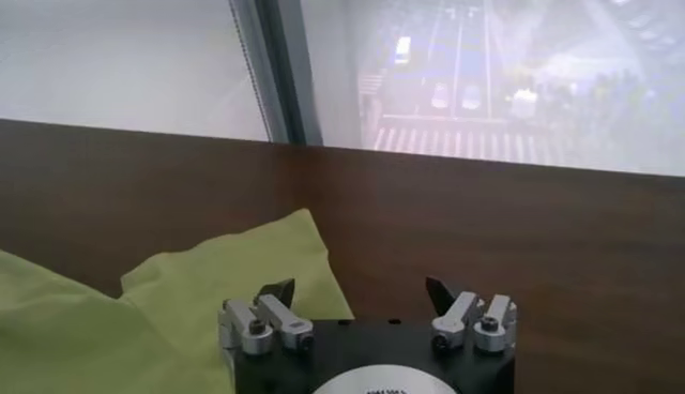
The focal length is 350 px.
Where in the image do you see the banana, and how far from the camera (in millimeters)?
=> no banana in this image
Give me the range from the camera to pixel (137, 60). Measure in millimeters. Digits only.
=> 583
Where in the image do you see the green cloth, and how far from the camera (in millimeters)?
=> (246, 268), 287 mm
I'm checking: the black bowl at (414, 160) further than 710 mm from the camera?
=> no black bowl in this image
